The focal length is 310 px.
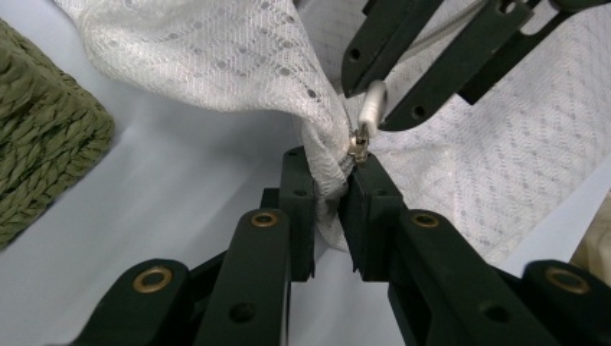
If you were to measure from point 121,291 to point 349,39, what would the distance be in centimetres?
11.5

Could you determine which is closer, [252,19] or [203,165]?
[252,19]

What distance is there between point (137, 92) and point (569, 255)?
0.567 feet

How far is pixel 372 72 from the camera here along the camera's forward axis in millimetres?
78

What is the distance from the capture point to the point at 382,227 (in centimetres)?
6.3

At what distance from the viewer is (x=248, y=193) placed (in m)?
0.110

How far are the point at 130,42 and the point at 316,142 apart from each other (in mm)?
53

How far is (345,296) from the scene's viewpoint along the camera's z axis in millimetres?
107

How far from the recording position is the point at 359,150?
0.249ft

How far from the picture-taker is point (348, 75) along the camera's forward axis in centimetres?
8.0

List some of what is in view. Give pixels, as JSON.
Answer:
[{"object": "mesh", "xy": [215, 51]}]

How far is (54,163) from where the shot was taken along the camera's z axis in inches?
3.50

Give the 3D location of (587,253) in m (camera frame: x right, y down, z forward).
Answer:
(0.159, 0.045, 0.175)

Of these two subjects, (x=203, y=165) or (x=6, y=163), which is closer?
(x=6, y=163)

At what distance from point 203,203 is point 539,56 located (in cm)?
15.1

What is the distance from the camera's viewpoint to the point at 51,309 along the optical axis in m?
0.095

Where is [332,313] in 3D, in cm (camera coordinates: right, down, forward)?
(0.9, 4.7, 10.5)

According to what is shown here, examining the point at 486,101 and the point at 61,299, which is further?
the point at 486,101
